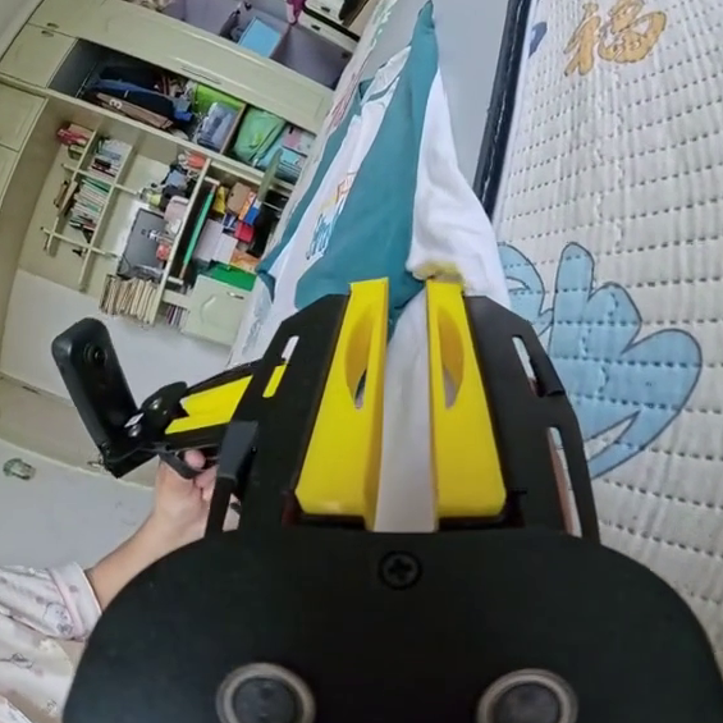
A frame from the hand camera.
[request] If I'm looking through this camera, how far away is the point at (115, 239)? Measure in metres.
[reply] 2.75 metres
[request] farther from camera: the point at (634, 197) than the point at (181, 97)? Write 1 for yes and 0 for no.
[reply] 0
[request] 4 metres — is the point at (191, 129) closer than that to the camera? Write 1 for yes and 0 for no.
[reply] 1
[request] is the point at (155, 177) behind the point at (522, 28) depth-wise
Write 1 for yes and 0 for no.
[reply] 1
